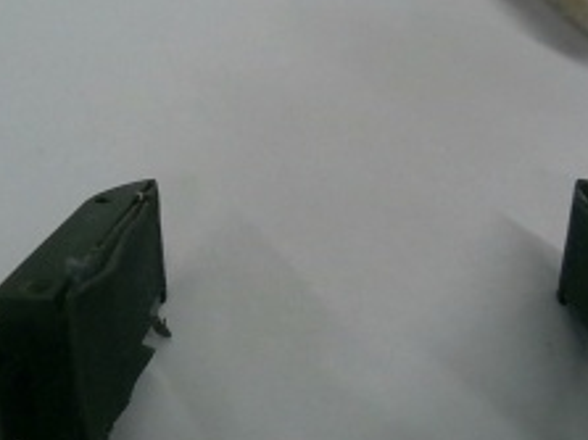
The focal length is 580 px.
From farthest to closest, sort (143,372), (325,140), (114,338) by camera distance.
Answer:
(325,140) > (143,372) > (114,338)

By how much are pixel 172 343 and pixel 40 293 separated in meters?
0.044

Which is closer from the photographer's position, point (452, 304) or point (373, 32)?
point (452, 304)

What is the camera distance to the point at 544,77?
128 mm

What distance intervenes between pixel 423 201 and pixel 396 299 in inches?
0.85

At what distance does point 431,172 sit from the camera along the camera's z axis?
0.386 feet

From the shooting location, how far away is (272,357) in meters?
0.102

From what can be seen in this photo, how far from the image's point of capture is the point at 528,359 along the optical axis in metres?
0.101

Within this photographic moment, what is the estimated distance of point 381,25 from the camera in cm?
13.6

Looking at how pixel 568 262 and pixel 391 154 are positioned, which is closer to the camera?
pixel 568 262

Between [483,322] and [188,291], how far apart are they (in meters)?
0.054

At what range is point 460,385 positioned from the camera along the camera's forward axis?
99 mm

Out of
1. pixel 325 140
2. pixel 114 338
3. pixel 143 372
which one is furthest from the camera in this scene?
pixel 325 140

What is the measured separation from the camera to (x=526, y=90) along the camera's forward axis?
12.6 cm

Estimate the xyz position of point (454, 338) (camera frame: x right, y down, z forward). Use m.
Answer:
(0.029, 0.021, 0.103)

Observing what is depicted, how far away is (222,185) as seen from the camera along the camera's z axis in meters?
0.118

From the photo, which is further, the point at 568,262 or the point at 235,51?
the point at 235,51

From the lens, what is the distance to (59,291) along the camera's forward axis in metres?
0.063

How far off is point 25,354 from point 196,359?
0.041 meters

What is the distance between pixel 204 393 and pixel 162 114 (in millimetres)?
61

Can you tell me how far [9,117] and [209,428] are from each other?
82mm

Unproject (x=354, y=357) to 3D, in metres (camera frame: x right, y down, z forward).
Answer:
(0.011, 0.024, 0.102)

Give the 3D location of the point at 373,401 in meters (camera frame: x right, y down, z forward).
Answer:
(0.013, 0.031, 0.098)
